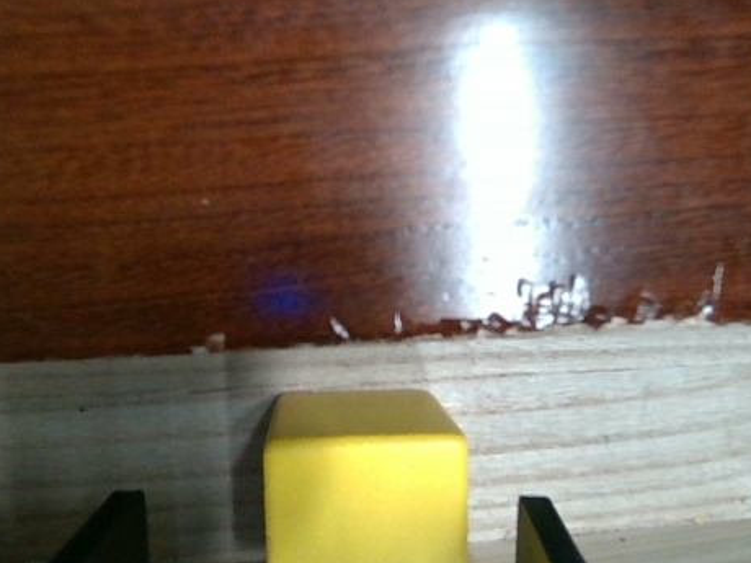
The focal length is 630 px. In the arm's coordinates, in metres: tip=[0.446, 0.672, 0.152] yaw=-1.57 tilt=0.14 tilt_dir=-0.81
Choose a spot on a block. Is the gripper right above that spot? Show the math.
Block: at (364, 513)
Where the gripper would land: (338, 511)
Error right in the image ≈ 0.006 m
Error up in the image ≈ 0.005 m
Image right, in the arm's axes = (cos(yaw), sin(yaw)) = (cos(-1.57), sin(-1.57)) = (0.001, -1.000)
Image up, in the arm's axes = (-sin(yaw), cos(yaw)) = (1.000, 0.001)
Move = error right * image right + error up * image up = 0.006 * (0.001, -1.000) + 0.005 * (1.000, 0.001) = (0.005, -0.006) m
Target = tip + move = (0.446, 0.672) + (0.005, -0.006) = (0.451, 0.666) m
Length of the move = sqrt(0.005^2 + (-0.006)^2) = 0.008 m
Lined up (within 0.02 m)? 0.008 < 0.02, so yes
